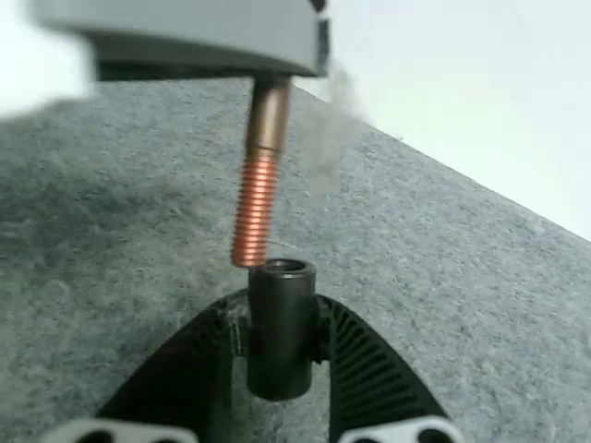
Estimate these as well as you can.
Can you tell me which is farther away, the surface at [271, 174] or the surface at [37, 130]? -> surface at [37, 130]
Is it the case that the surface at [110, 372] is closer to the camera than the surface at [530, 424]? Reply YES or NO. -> YES.
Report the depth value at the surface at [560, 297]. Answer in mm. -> 303
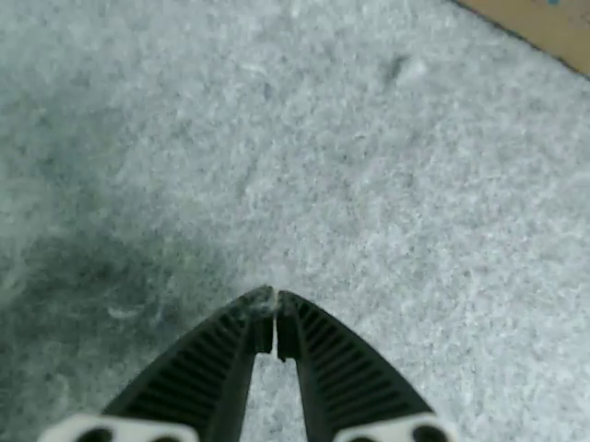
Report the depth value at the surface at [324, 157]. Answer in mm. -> 171
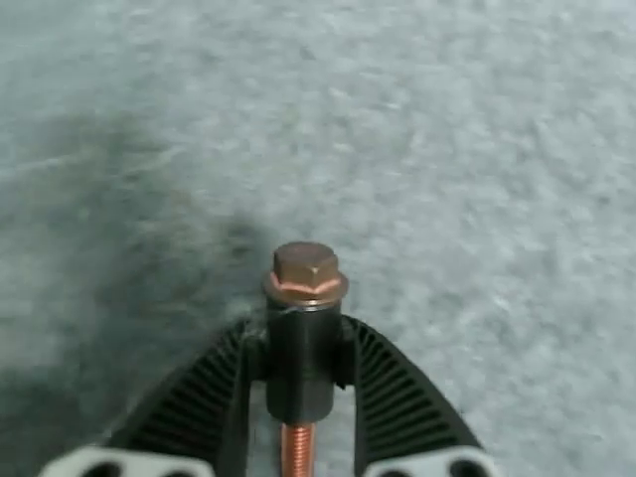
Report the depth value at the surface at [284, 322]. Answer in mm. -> 109
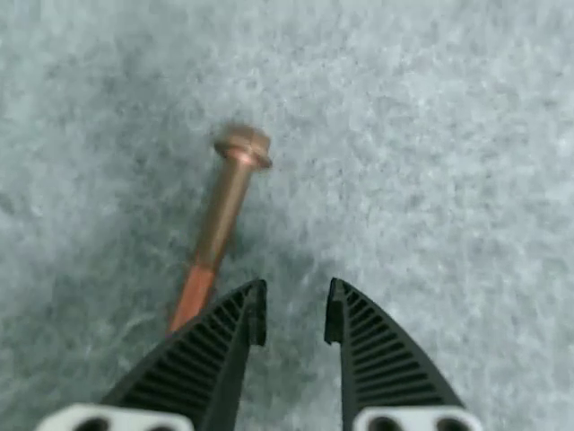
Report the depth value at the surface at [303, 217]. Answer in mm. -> 140
